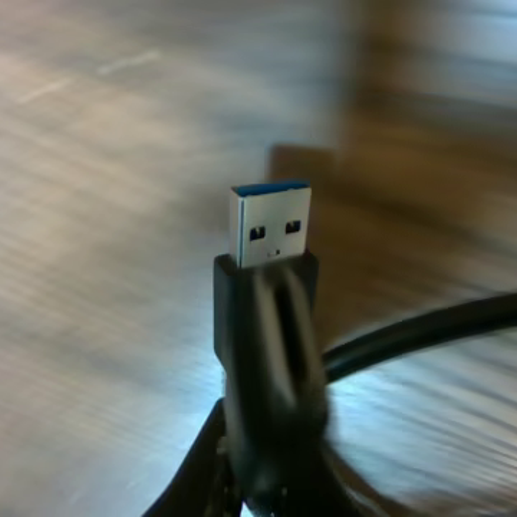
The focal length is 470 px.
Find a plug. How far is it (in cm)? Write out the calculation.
Pixel: (270, 227)
Opposite edges: (229, 223), (307, 225)
Size in the image = sqrt((307 - 229)^2 + (225 - 223)^2) = 78 px
Real size ≈ 1.4 cm
Depth = focal length * real size / size in the image = 470 * 1.4 / 78 = 8.4 cm
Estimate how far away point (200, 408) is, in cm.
12.0
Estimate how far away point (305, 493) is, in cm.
6.1
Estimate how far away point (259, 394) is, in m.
0.078
